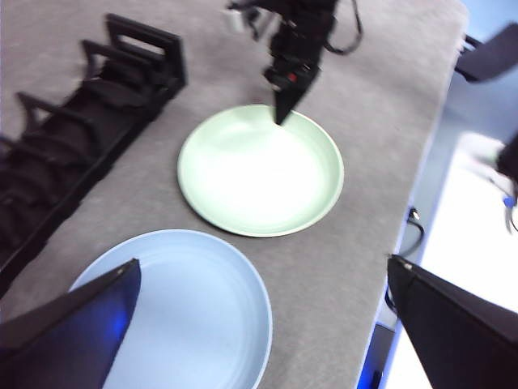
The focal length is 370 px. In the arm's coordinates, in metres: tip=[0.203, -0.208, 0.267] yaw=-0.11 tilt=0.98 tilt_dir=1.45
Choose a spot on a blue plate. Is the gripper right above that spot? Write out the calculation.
Blue plate: pixel (190, 308)
Going straight down, the gripper lands at: (261, 387)
Gap right in the image ≈ -0.072 m
Gap up in the image ≈ 0.070 m
Image right, in the arm's axes = (cos(yaw), sin(yaw)) = (cos(-0.11), sin(-0.11)) = (0.994, -0.110)
Image up, in the arm's axes = (-sin(yaw), cos(yaw)) = (0.110, 0.994)
Move = gap right × image right + gap up × image up = -0.072 × (0.994, -0.110) + 0.070 × (0.110, 0.994) = (-0.064, 0.077) m
New position = tip + move = (0.203, -0.208) + (-0.064, 0.077) = (0.139, -0.131) m
Length of the move = √((-0.064)² + 0.077²) = 0.100 m
Lined up (within 0.02 m)? 0.100 ≥ 0.02, so no
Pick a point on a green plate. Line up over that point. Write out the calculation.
Green plate: pixel (259, 173)
Going straight down, the gripper lands at: (261, 387)
Gap right in the image ≈ -0.003 m
Gap up in the image ≈ 0.241 m
Image right, in the arm's axes = (cos(yaw), sin(yaw)) = (cos(-0.11), sin(-0.11)) = (0.994, -0.110)
Image up, in the arm's axes = (-sin(yaw), cos(yaw)) = (0.110, 0.994)
Move = gap right × image right + gap up × image up = -0.003 × (0.994, -0.110) + 0.241 × (0.110, 0.994) = (0.024, 0.240) m
New position = tip + move = (0.203, -0.208) + (0.024, 0.240) = (0.227, 0.032) m
Length of the move = √(0.024² + 0.240²) = 0.241 m
Lined up to begin with (within 0.02 m)? 0.241 ≥ 0.02, so no
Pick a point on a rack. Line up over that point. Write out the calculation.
Rack: pixel (74, 146)
Going straight down, the gripper lands at: (261, 387)
Gap right in the image ≈ -0.229 m
Gap up in the image ≈ 0.256 m
Image right, in the arm's axes = (cos(yaw), sin(yaw)) = (cos(-0.11), sin(-0.11)) = (0.994, -0.110)
Image up, in the arm's axes = (-sin(yaw), cos(yaw)) = (0.110, 0.994)
Move = gap right × image right + gap up × image up = -0.229 × (0.994, -0.110) + 0.256 × (0.110, 0.994) = (-0.199, 0.280) m
New position = tip + move = (0.203, -0.208) + (-0.199, 0.280) = (0.004, 0.072) m
Length of the move = √((-0.199)² + 0.280²) = 0.344 m
Lined up to begin with (within 0.02 m)? 0.344 ≥ 0.02, so no
